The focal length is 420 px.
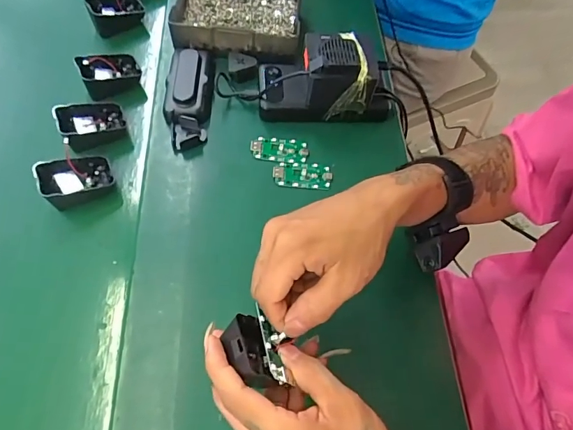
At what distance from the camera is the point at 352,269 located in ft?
0.937

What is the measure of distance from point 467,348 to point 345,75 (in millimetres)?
322

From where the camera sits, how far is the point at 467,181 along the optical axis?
0.367 metres

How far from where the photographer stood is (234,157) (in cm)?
47.6

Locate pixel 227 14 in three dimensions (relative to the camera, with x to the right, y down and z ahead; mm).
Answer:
(-79, -271, 571)

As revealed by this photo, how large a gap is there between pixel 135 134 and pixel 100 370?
0.867 ft

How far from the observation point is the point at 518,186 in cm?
40.0

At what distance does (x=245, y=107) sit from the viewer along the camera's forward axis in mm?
514

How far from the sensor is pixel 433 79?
2.509 feet

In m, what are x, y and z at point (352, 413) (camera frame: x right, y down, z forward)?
(0.041, 0.125, 0.265)

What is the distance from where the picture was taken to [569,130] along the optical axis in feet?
1.160

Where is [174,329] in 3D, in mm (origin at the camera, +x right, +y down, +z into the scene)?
(-100, 103, 379)

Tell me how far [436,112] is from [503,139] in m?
0.488

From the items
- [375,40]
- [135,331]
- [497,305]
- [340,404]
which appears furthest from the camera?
[375,40]

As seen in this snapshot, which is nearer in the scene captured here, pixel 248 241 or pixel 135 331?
pixel 135 331

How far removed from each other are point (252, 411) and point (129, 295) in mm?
196

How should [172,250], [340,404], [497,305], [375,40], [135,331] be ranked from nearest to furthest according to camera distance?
[340,404] < [135,331] < [172,250] < [497,305] < [375,40]

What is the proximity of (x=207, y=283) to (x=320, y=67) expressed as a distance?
0.253 meters

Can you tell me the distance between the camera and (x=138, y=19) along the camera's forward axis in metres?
0.575

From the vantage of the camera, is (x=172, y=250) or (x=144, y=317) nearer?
(x=144, y=317)

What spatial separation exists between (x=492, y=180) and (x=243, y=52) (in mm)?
339

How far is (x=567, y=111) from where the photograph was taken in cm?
35.9

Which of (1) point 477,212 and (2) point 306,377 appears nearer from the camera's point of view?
(2) point 306,377
